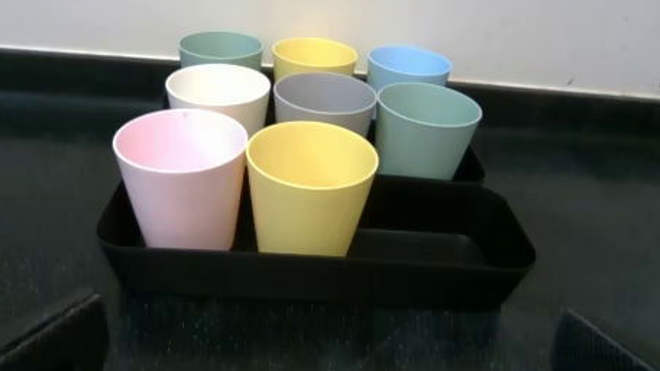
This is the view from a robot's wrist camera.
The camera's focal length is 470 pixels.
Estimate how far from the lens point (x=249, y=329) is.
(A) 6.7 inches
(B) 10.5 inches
(B)
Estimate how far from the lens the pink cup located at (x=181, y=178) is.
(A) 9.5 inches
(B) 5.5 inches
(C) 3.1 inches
(A)
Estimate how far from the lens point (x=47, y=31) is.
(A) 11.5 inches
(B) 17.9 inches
(B)
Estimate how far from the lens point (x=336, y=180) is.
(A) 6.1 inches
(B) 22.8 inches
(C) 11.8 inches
(C)
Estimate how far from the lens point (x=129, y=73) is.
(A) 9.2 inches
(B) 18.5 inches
(B)
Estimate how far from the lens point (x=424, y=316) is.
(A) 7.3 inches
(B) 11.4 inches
(B)
